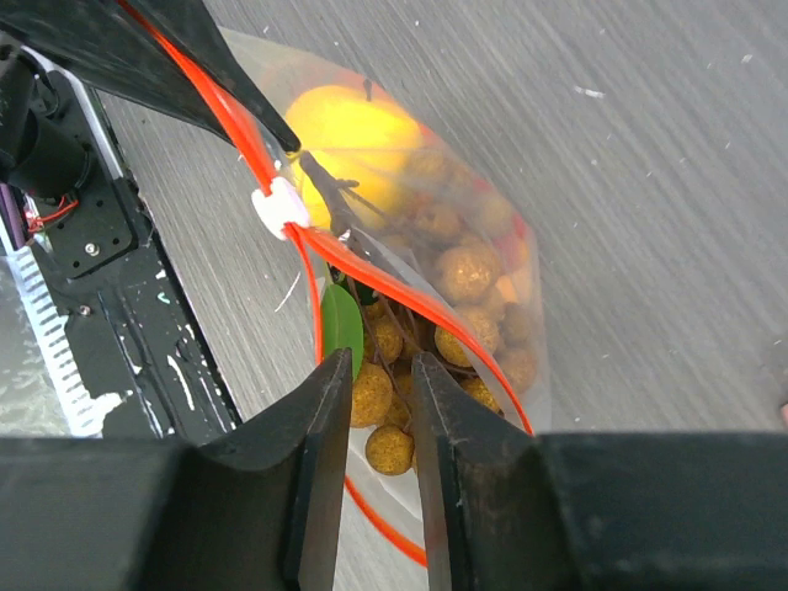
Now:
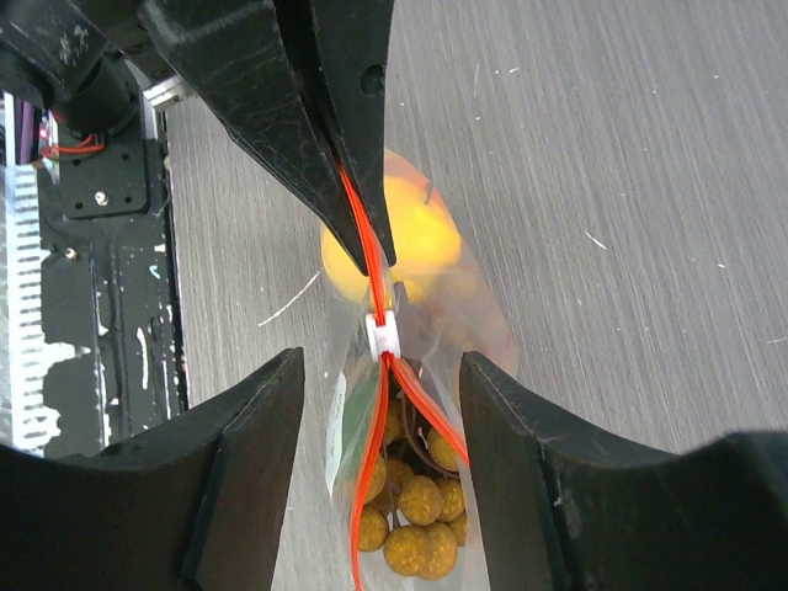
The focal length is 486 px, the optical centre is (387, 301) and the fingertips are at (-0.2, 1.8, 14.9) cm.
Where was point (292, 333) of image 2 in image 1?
[308, 305]
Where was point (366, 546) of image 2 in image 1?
[391, 467]
